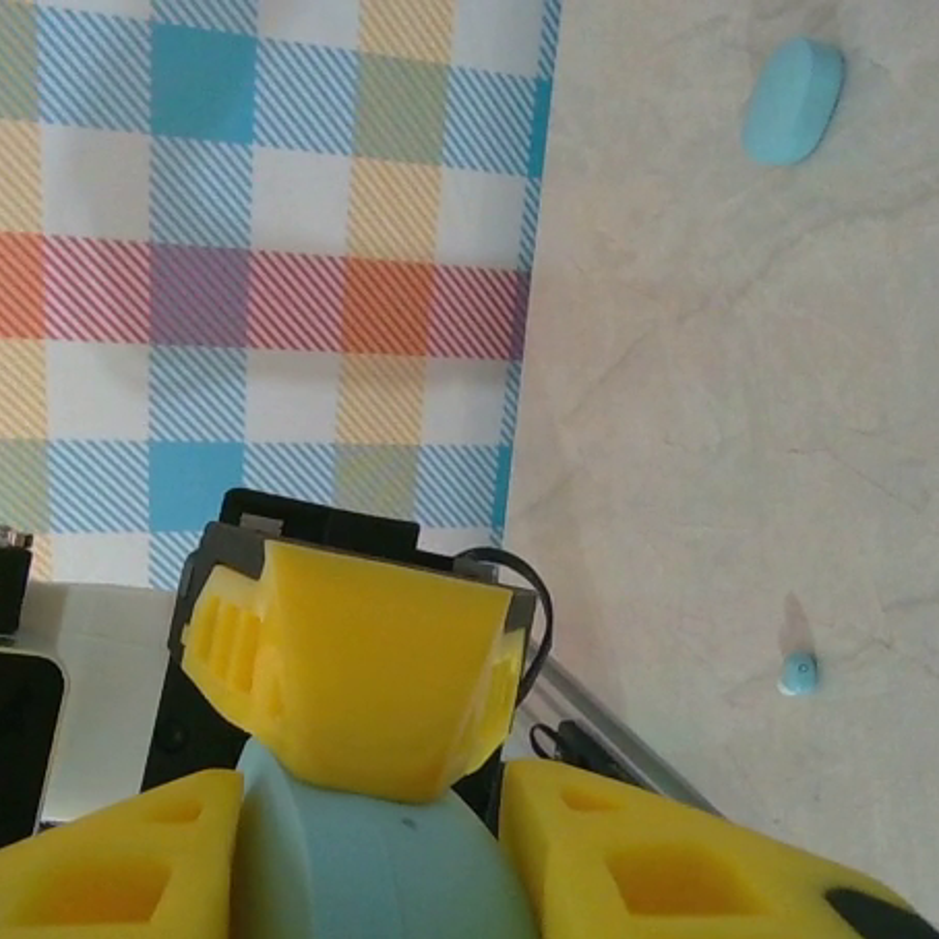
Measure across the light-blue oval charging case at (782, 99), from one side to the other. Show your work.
True size ≈ 4.2 cm
Opposite edges: (753, 90), (830, 115)
Size in the image = sqrt((830 - 753)^2 + (115 - 90)^2) = 81 px
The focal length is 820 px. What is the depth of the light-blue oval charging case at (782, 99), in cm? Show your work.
Depth = focal length * true size / size in the image = 820 * 4.2 / 81 = 42.5 cm
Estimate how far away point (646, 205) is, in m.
0.570
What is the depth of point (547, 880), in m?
0.075
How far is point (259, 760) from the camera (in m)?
0.094
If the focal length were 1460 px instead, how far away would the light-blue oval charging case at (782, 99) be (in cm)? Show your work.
Depth = focal length * true size / size in the image = 1460 * 4.2 / 81 = 75.7 cm
